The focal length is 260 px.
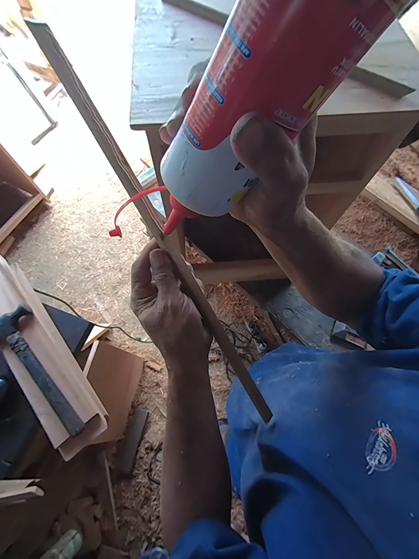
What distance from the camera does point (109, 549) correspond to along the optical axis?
1.10 m

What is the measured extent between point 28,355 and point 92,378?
0.82 m

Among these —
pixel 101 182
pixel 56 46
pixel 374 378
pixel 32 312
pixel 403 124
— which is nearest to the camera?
pixel 56 46

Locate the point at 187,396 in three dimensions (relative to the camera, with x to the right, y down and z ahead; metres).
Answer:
(-0.023, 0.124, 0.275)

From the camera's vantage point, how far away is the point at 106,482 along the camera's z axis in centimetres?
120.5

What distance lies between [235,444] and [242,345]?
97.9 cm

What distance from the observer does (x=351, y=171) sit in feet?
1.78

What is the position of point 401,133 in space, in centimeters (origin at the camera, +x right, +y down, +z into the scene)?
(33.0, -25.2, 44.9)

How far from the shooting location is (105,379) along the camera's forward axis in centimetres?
129.1

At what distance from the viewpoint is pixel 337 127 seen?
0.43 meters

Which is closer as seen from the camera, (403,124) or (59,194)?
(403,124)

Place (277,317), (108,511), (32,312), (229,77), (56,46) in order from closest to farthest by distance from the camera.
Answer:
1. (229,77)
2. (56,46)
3. (32,312)
4. (277,317)
5. (108,511)

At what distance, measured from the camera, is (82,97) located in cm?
21.9

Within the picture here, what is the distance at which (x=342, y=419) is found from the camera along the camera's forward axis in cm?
27.5

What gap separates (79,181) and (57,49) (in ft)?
6.19

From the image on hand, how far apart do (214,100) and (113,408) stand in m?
1.41

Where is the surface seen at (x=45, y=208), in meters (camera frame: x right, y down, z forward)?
(-1.093, -0.474, 1.732)

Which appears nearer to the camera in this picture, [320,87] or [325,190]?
[320,87]

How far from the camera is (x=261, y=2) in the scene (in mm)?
106

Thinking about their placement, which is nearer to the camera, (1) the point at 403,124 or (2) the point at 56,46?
(2) the point at 56,46

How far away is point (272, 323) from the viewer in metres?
1.03

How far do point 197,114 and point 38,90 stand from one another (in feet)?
8.24

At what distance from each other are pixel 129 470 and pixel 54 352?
3.433 ft
